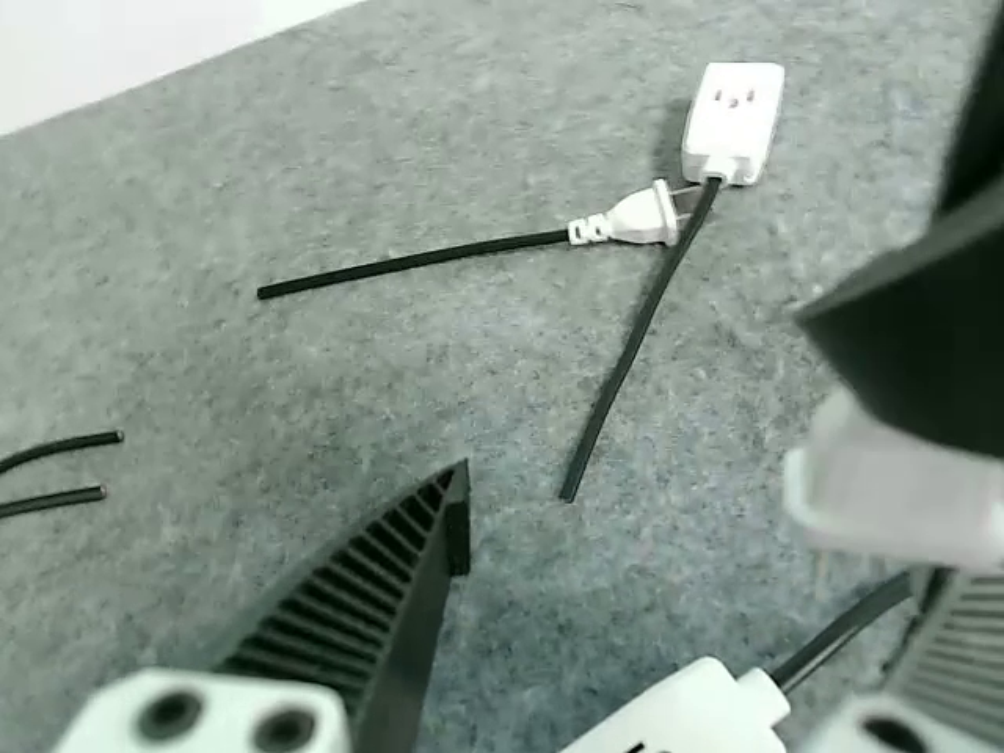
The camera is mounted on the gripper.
The plug at (738, 102) has a width of 3 cm.
Judging by eye, the plug at (738, 102) is 26 cm from the camera.
